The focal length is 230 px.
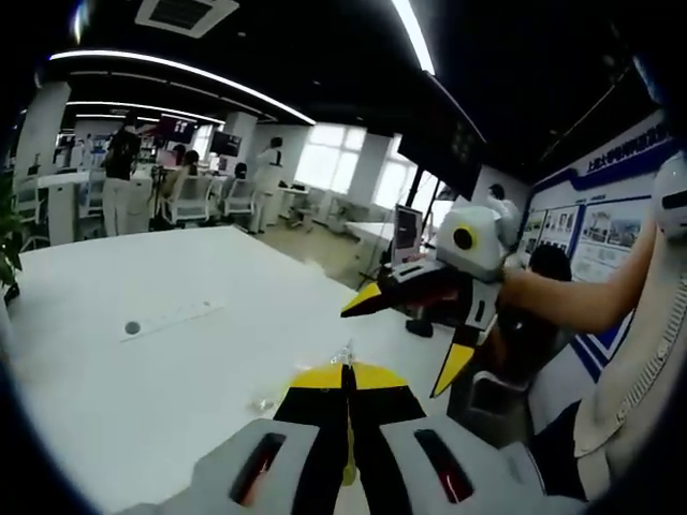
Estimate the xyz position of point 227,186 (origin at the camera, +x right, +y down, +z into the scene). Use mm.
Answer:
(-1671, -992, 2715)

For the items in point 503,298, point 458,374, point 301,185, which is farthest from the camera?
point 301,185

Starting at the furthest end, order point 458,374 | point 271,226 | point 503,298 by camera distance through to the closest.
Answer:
point 271,226
point 503,298
point 458,374

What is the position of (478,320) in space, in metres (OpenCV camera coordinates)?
(0.117, 0.056, 0.174)

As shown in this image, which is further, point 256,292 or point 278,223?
point 278,223

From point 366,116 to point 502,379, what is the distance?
16.127 feet

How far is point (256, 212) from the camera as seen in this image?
3.319 metres

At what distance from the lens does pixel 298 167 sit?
17.859 feet

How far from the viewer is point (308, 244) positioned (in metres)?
3.857

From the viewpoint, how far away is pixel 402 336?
62.2 cm

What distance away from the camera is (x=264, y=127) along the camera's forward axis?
564.0cm

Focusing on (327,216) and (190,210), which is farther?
(327,216)

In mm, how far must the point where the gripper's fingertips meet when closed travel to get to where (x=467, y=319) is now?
122

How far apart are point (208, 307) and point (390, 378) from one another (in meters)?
0.531

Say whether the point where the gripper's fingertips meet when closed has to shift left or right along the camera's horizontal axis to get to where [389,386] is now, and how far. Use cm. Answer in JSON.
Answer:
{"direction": "right", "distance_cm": 1.8}

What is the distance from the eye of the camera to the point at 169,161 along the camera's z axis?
7.210ft

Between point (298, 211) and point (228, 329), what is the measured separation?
4.338 metres

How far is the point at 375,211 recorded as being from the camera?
4803mm

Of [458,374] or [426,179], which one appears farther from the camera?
[426,179]

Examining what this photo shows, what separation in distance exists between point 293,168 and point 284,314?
5.602 metres

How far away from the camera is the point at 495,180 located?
362.5 centimetres

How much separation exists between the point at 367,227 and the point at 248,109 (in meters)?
5.551

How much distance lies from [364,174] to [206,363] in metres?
5.055

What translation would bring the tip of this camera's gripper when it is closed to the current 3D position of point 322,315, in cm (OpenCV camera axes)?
(-6.8, 11.0, 49.0)

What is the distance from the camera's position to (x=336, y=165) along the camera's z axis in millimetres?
5097

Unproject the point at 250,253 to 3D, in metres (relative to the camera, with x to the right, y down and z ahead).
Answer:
(-0.391, -0.017, 0.855)

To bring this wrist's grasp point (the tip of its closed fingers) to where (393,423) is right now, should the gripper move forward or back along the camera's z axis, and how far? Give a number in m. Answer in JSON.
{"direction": "back", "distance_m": 0.069}
